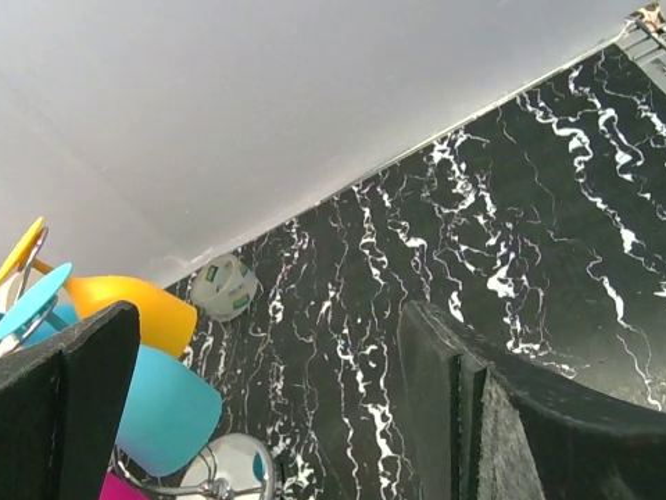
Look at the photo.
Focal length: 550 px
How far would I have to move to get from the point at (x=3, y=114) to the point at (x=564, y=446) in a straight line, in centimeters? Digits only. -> 89.9
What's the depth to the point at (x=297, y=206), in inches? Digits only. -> 35.1
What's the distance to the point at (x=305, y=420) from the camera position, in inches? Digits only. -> 24.3
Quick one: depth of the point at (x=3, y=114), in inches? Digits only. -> 30.3
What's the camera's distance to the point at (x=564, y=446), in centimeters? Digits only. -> 6.6
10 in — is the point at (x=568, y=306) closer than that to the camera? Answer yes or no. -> no
